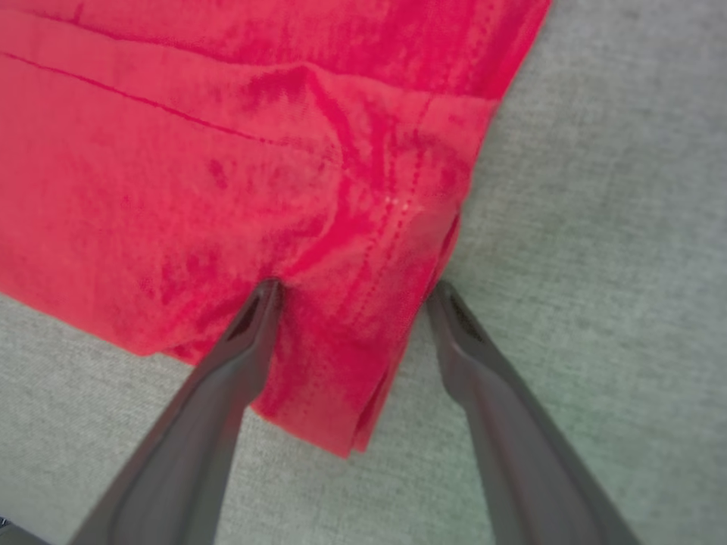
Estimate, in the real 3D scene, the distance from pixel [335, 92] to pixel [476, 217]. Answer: 4.3 cm
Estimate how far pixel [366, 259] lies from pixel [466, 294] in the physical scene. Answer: 2.6 cm
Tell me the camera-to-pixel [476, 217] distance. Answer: 8.7 cm
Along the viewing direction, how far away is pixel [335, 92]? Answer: 8.4 cm
